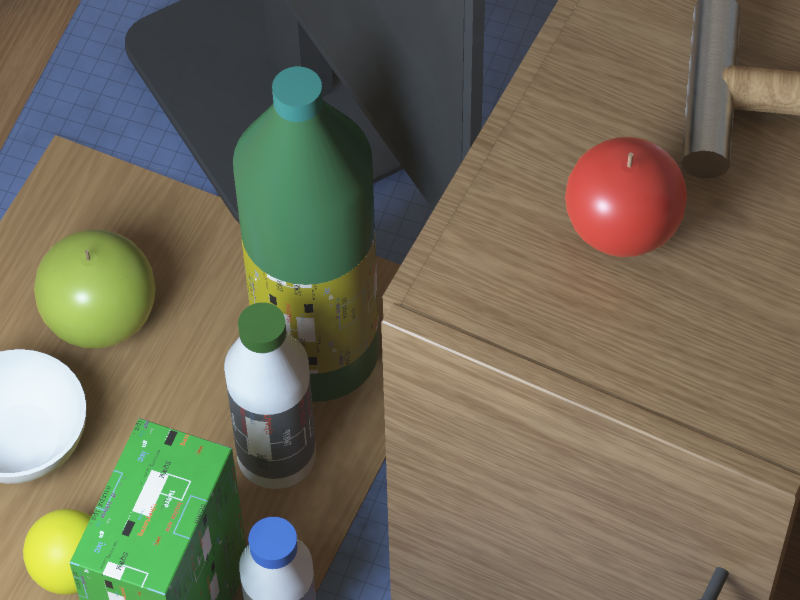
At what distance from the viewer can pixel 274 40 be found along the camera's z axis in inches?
74.01

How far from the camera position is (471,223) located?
1.40 metres

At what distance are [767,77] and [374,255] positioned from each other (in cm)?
34.9

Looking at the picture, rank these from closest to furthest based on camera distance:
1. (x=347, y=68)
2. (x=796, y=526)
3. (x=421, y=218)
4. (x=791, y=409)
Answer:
1. (x=791, y=409)
2. (x=796, y=526)
3. (x=347, y=68)
4. (x=421, y=218)

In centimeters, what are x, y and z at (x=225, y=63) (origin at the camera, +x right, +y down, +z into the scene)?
(-13.2, -17.9, 191.1)

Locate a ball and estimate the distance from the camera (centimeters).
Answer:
[54, 549], 165.0 centimeters

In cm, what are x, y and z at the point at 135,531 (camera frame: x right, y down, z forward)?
(-16.0, 14.0, 153.2)

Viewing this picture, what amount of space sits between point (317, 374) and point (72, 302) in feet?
0.57

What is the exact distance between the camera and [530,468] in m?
1.43

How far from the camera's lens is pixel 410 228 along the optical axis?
6.057ft

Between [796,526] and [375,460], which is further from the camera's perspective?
[375,460]

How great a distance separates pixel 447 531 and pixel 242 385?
17.5 cm

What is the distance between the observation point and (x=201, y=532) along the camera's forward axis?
1.55m

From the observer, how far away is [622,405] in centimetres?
134.2

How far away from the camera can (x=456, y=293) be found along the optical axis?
4.527 ft

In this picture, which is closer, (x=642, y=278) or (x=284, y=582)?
(x=642, y=278)

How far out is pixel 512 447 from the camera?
1.42 meters

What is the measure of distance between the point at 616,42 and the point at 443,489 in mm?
283
